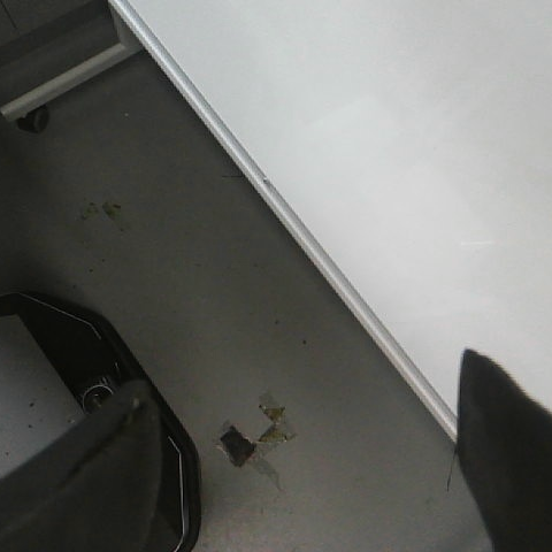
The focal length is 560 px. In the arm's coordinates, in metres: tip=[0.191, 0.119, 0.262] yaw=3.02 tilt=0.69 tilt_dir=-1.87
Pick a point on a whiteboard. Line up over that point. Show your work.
Whiteboard: pixel (454, 138)
Going straight down, the gripper lands at: (238, 449)
Offset right in the image ≈ 0.119 m
Offset up in the image ≈ 0.179 m
Image right, in the arm's axes = (cos(yaw), sin(yaw)) = (cos(3.02), sin(3.02)) = (-0.993, 0.121)
Image up, in the arm's axes = (-sin(yaw), cos(yaw)) = (-0.121, -0.993)
Move = offset right × image right + offset up × image up = 0.119 × (-0.993, 0.121) + 0.179 × (-0.121, -0.993) = (-0.140, -0.163) m
Target = tip + move = (0.191, 0.119) + (-0.140, -0.163) = (0.051, -0.044) m
Length of the move = √((-0.140)² + (-0.163)²) = 0.215 m
Already lined up (within 0.02 m)? 0.215 ≥ 0.02, so no
